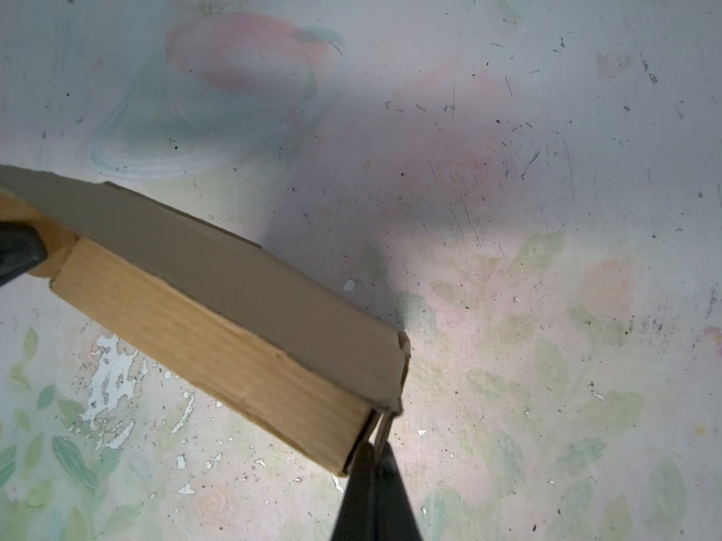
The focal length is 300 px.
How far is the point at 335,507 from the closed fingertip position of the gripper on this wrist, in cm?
22.9

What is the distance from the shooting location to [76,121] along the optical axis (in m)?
0.330

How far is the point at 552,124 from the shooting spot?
0.885ft

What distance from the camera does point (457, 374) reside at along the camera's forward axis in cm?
26.3

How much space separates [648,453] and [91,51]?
2.074 ft

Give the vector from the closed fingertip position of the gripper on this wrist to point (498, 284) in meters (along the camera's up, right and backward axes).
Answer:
(0.042, 0.120, -0.173)

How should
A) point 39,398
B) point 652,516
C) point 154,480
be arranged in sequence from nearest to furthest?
1. point 652,516
2. point 154,480
3. point 39,398

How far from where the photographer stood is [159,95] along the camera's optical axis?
320mm

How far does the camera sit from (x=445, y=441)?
26.0 cm

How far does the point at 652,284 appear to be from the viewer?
0.249m

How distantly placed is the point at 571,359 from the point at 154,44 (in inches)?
19.19

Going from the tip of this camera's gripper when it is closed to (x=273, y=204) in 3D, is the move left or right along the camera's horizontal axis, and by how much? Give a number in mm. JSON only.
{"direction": "left", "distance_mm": 85}

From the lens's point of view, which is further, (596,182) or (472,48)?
(472,48)

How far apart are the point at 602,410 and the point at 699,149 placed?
0.736 feet

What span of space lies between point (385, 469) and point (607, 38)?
373 millimetres

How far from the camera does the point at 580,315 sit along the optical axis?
0.835 feet

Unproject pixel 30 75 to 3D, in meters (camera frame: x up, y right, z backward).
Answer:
(0.190, -0.345, -0.340)

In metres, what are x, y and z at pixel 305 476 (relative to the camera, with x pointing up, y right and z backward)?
(-0.176, -0.050, -0.272)

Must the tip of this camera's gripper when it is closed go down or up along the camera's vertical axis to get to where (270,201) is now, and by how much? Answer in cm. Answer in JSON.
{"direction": "up", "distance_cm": 11.5}

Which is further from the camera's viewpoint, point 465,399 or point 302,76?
point 302,76

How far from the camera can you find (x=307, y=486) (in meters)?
0.272

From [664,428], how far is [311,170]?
0.370m

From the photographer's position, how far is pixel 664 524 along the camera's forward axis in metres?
0.234

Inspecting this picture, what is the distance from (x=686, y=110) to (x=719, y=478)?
0.289 m

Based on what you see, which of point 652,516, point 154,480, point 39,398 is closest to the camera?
point 652,516

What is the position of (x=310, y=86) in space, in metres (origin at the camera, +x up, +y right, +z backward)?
(0.165, -0.047, -0.301)

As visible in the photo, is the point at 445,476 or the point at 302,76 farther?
the point at 302,76
